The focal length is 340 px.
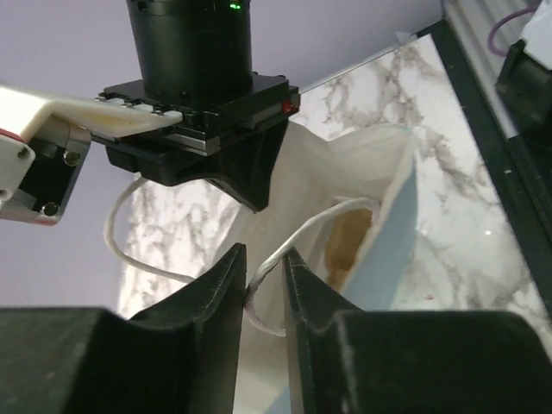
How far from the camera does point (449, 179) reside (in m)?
0.453

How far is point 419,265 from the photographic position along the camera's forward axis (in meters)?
0.433

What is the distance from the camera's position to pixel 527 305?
36.3cm

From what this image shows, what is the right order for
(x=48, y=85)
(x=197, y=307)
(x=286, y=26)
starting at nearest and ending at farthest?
(x=197, y=307), (x=286, y=26), (x=48, y=85)

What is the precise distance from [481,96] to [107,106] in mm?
508

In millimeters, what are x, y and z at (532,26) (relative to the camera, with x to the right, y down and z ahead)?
(225, -164, 296)

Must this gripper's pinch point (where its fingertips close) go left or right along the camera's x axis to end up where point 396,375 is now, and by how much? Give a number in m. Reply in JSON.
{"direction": "right", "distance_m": 0.017}

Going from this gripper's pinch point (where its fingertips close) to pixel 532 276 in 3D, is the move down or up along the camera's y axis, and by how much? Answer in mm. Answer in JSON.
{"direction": "down", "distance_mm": 54}

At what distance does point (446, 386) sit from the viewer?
0.030m

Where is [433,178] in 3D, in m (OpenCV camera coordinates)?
(0.214, -0.046, 0.465)

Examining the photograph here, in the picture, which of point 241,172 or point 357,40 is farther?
point 357,40

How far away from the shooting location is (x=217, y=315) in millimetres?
79

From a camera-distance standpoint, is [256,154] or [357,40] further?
[357,40]

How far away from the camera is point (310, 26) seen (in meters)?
0.575

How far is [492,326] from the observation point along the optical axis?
0.033 metres

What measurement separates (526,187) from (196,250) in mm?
527

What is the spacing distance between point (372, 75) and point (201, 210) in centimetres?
40.6

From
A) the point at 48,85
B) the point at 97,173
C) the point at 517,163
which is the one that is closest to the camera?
the point at 517,163

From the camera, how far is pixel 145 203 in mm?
784

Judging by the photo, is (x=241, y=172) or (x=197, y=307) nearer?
(x=197, y=307)

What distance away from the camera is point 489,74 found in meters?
0.475

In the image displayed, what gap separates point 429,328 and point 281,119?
0.178 m

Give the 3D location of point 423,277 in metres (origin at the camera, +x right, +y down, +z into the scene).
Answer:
(0.184, 0.084, 0.426)

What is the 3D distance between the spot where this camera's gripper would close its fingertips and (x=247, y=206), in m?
0.104

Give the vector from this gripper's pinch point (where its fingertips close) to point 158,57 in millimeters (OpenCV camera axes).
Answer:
(-48, -88, 2)

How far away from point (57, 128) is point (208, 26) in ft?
0.245

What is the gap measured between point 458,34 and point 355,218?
1.133 feet
